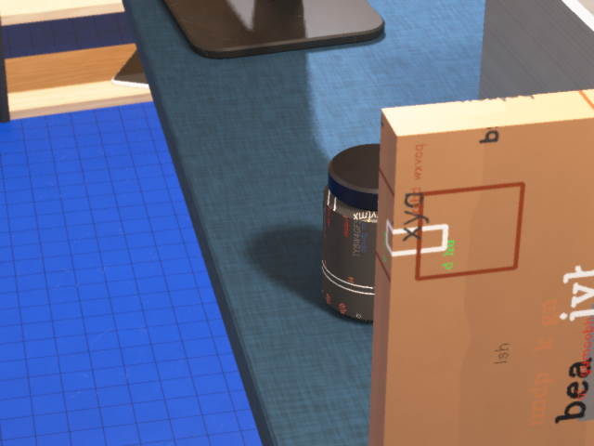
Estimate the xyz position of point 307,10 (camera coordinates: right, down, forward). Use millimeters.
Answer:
(9, -183, 1392)

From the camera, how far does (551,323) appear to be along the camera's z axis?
57.6cm

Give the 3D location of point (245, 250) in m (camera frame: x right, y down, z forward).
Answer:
(-0.034, 0.018, 1.071)

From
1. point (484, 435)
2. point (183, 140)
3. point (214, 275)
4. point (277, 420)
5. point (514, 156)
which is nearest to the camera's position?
point (514, 156)

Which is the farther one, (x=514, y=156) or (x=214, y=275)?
(x=214, y=275)

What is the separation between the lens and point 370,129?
48.14 inches

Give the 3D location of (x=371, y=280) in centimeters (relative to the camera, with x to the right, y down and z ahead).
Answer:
(4.5, 3.5, 97.6)

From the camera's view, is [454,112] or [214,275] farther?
[214,275]

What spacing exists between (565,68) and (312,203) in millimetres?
211

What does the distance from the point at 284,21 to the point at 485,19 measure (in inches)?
10.80

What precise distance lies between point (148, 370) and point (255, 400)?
1.119 meters

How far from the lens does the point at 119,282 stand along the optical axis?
7.304ft

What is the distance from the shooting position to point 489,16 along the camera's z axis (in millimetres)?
1132

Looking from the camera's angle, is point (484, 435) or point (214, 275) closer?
point (484, 435)

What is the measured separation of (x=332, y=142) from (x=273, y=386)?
30.9 centimetres

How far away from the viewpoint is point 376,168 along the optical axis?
0.971 m

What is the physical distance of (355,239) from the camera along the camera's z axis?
3.165 feet

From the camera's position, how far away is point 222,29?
1357 mm

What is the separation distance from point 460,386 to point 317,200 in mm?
555

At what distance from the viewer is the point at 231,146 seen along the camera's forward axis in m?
1.198

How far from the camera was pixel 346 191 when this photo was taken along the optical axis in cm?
95.6

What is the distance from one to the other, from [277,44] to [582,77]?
15.74 inches

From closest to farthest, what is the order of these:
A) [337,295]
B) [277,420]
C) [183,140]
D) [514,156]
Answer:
[514,156] < [277,420] < [337,295] < [183,140]
